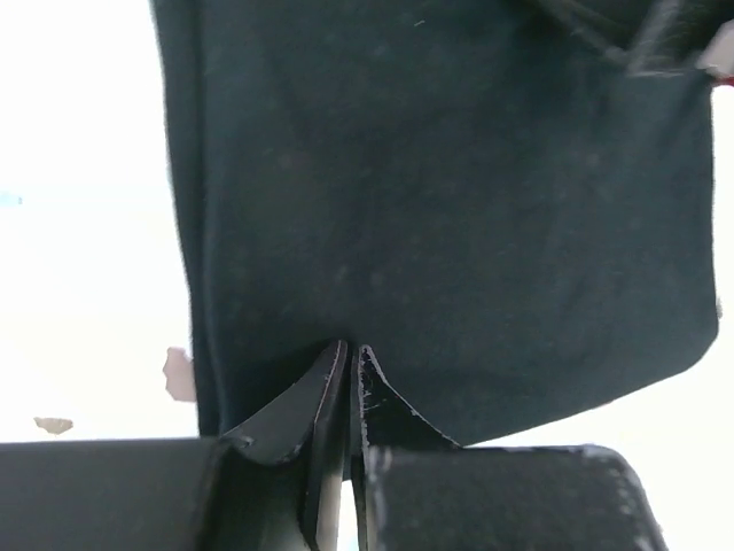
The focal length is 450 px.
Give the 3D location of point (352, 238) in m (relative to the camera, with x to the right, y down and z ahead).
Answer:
(-0.007, -0.014, 0.152)

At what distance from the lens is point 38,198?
113 millimetres

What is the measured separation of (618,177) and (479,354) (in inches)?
4.19

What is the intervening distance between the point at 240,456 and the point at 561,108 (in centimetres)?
19.0

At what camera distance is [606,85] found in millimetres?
190

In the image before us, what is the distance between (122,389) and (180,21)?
104 millimetres

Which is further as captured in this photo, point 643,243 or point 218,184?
point 643,243

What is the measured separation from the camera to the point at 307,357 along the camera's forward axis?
150 millimetres

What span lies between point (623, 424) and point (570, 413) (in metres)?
0.063

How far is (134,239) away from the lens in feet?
0.410

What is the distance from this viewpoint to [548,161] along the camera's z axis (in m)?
0.186

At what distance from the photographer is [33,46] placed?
0.108 metres

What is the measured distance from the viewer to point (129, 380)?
131mm

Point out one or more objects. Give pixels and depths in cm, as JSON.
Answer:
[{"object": "black cloth", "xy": [459, 207], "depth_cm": 17.0}]

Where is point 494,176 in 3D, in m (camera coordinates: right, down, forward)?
(0.047, -0.040, 0.176)

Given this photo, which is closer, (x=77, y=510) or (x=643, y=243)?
(x=77, y=510)

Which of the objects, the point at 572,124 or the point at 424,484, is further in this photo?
the point at 572,124

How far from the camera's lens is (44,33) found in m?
0.108
